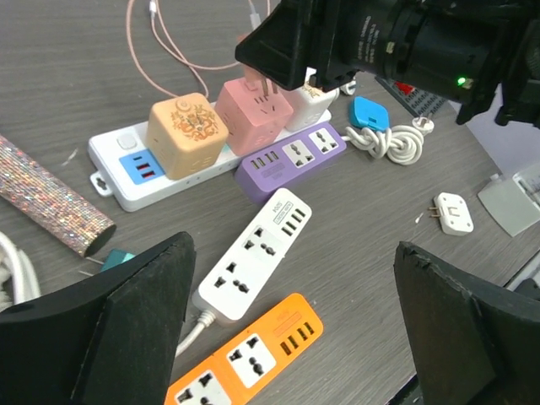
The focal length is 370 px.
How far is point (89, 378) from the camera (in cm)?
7.4
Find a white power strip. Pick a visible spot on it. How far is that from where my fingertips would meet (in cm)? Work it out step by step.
Where the fingertips would meet: at (294, 248), depth ≈ 14.9 cm
White power strip: at (234, 283), depth ≈ 34.8 cm
Forward = object depth − fingertip depth = 34.8 − 14.9 = 19.9 cm
Right of the fingertips ≈ -6.2 cm
Down from the fingertips ≈ 5.8 cm
Distance = √(forward² + right² + down²) = √(19.9² + (-6.2)² + 5.8²) = 21.6 cm
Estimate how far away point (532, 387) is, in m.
0.06
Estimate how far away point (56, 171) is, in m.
0.35
